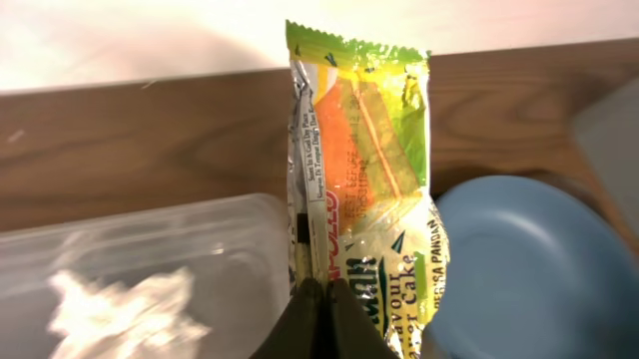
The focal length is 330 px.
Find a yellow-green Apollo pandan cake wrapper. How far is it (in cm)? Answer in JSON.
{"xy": [357, 179], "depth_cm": 10.7}
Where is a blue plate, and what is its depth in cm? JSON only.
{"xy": [540, 302], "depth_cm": 30.2}
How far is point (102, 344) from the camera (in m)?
0.225
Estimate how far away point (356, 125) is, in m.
0.110
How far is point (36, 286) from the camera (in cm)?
25.4
